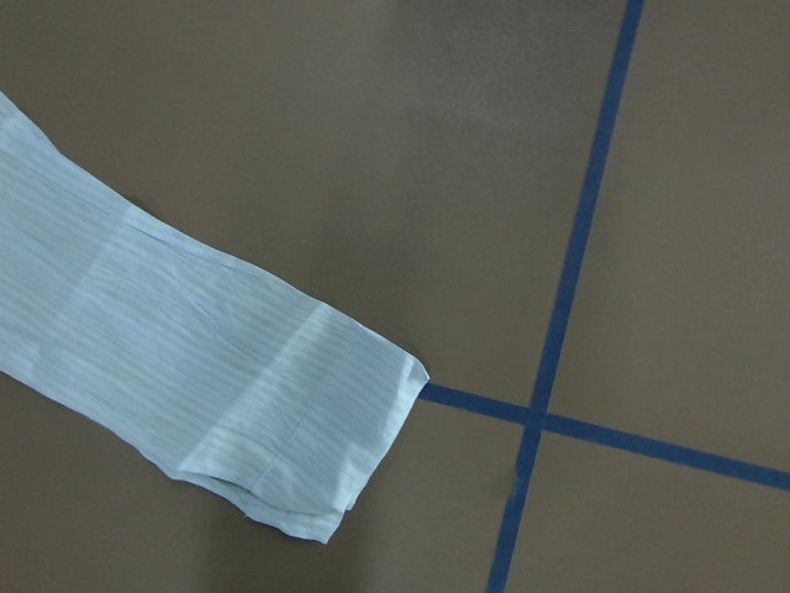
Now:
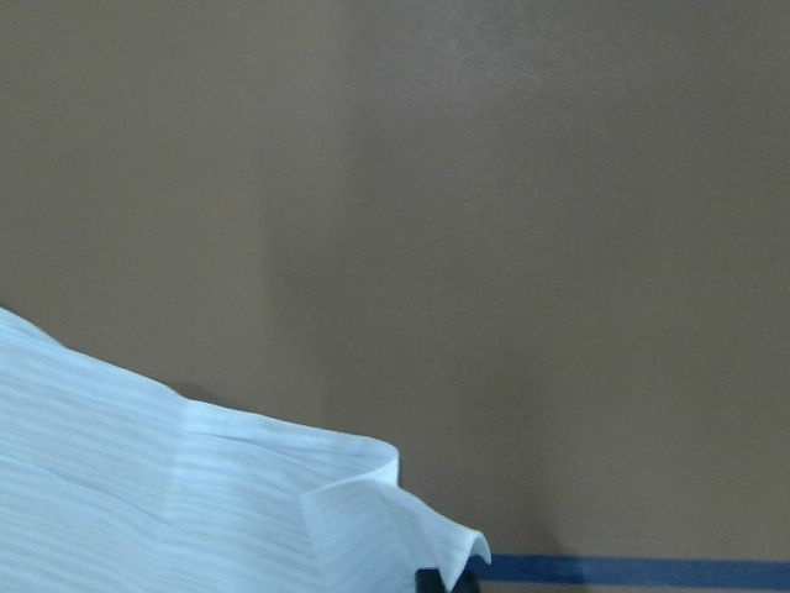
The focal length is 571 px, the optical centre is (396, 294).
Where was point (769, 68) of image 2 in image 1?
[505, 122]
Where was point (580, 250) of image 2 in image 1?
[387, 185]
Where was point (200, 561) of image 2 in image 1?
[102, 308]
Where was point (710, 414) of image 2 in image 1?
[429, 293]
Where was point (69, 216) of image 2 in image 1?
[94, 76]
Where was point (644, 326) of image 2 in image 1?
[409, 236]
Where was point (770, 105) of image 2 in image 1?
[501, 140]
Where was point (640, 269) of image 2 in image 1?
[415, 205]
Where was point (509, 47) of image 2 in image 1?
[382, 68]
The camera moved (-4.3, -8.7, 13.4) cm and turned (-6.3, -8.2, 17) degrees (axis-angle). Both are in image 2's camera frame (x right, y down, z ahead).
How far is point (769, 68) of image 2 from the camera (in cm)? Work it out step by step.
Same point in image 1: (505, 122)
Lens distortion: small
Without the rotation = (505, 122) rotated by (6.3, 8.2, -17) degrees = (528, 5)
Disparity in x = 528 - 769 = -241 px
Pixels from centre = 528 - 396 = 132 px
Depth = (focal length × move right - pixels from centre × move ahead) / disparity = (571 × (-4.3) - 132 × 13.4) / (-241) = (-2455.3 - 1768.8) / (-241) = -4224.1 / (-241) = 17.5 cm
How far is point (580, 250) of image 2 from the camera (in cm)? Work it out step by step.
Same point in image 1: (387, 185)
Lens distortion: small
Without the rotation = (387, 185) rotated by (6.3, 8.2, -17) degrees = (427, 114)
Disparity in x = 427 - 580 = -153 px
Pixels from centre = 427 - 396 = 31 px
Depth = (focal length × move right - pixels from centre × move ahead) / disparity = (571 × (-4.3) - 31 × 13.4) / (-153) = (-2455.3 - 415.4) / (-153) = -2870.7 / (-153) = 18.8 cm
